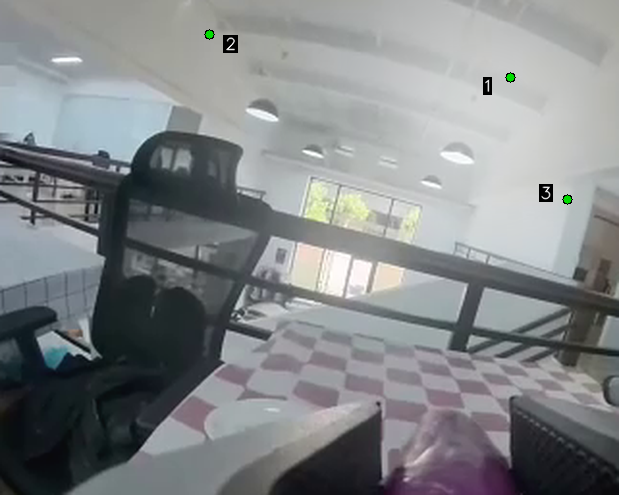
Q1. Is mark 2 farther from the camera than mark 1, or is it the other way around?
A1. Mark 2.

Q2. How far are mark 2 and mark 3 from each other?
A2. Approximately 19.2 feet.

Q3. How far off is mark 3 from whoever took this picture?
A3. Approximately 8.9 feet.

